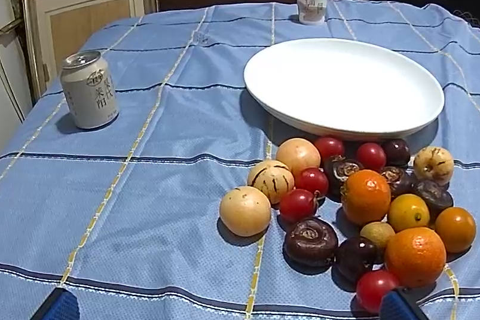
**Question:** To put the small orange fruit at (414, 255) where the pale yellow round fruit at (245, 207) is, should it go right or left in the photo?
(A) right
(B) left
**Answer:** B

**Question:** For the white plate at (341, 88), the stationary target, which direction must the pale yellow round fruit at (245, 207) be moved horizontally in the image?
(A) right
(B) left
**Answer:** A

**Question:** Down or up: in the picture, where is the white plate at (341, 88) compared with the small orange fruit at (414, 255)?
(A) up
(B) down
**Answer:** A

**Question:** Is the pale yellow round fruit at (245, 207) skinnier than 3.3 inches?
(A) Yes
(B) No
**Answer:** A

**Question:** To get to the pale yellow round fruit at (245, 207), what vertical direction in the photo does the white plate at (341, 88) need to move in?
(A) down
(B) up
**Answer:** A

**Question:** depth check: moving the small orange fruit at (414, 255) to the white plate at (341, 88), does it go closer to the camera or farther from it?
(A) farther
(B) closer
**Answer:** A

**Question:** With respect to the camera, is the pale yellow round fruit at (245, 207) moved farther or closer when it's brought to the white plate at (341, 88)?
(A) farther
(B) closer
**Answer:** A

